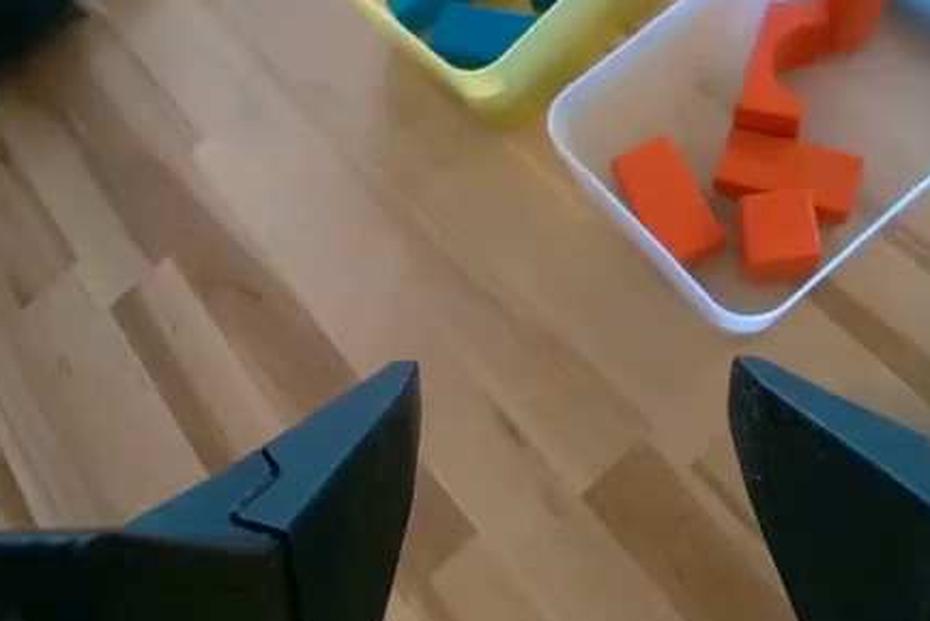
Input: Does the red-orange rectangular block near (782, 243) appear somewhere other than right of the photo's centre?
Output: no
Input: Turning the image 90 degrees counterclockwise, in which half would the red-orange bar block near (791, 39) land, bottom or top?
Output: top
